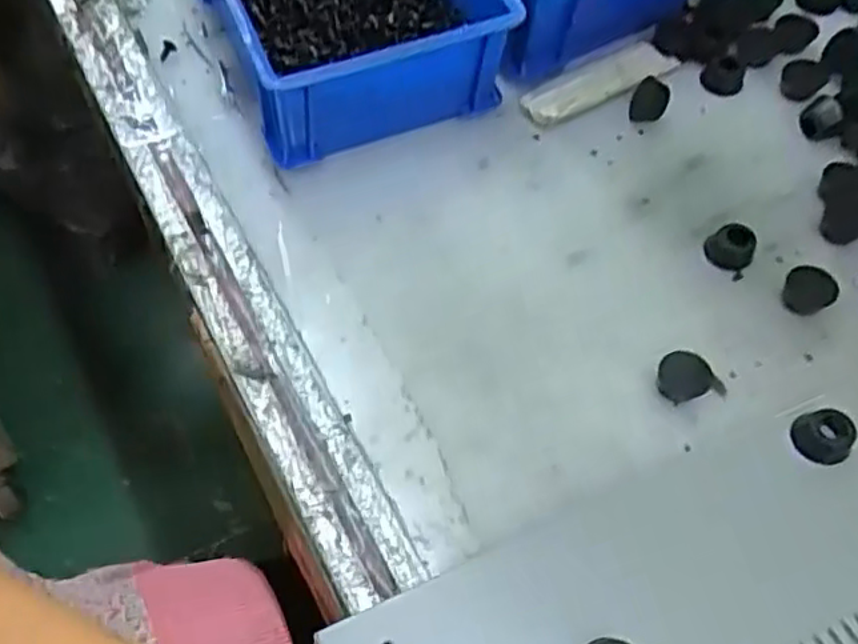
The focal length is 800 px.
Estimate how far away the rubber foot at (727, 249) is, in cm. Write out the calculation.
Edge pixels: (702, 246), (757, 246)
Physical span ≈ 2.9 cm
Apparent span = 757 − 702 = 55 px
Distance from the camera = focal length × physical span ÷ apparent span = 800 × 2.9 ÷ 55 = 42.2 cm
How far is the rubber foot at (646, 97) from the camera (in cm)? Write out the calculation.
Edge pixels: (650, 76), (650, 123)
Physical span ≈ 2.8 cm
Apparent span = 123 − 76 = 47 px
Distance from the camera = focal length × physical span ÷ apparent span = 800 × 2.8 ÷ 47 = 47.7 cm
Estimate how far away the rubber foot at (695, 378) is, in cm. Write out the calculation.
Edge pixels: (656, 385), (725, 385)
Physical span ≈ 3.3 cm
Apparent span = 725 − 656 = 69 px
Distance from the camera = focal length × physical span ÷ apparent span = 800 × 3.3 ÷ 69 = 38.3 cm
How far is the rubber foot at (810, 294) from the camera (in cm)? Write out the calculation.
Edge pixels: (781, 291), (839, 291)
Physical span ≈ 3.0 cm
Apparent span = 839 − 781 = 58 px
Distance from the camera = focal length × physical span ÷ apparent span = 800 × 3.0 ÷ 58 = 41.4 cm
